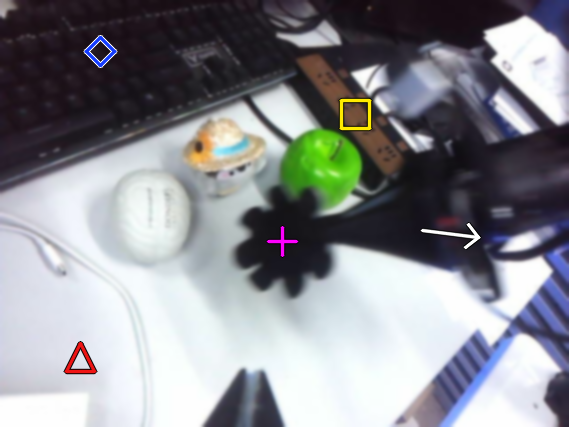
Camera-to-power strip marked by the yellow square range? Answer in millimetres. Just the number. 500
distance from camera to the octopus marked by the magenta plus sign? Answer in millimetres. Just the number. 290
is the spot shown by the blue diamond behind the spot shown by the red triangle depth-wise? yes
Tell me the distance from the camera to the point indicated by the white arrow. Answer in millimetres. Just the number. 221
